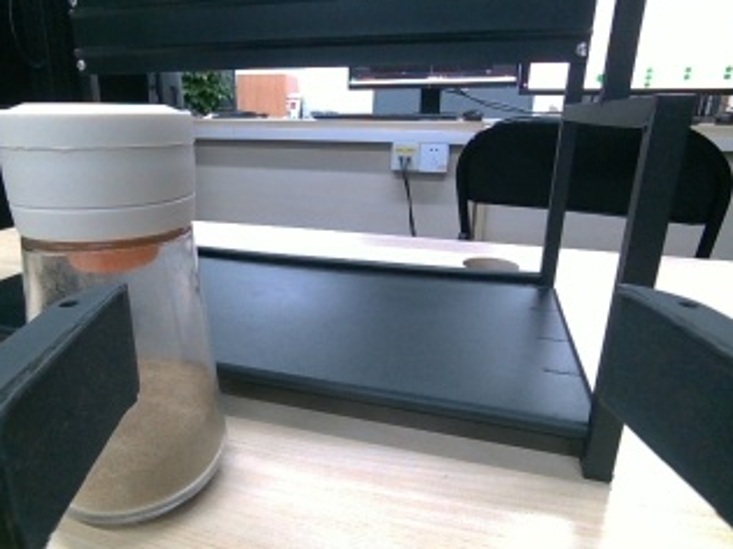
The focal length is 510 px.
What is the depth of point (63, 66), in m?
1.521
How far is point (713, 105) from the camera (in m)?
1.656
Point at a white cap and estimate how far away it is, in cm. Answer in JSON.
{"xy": [96, 159], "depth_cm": 16.1}
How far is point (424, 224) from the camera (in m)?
1.655
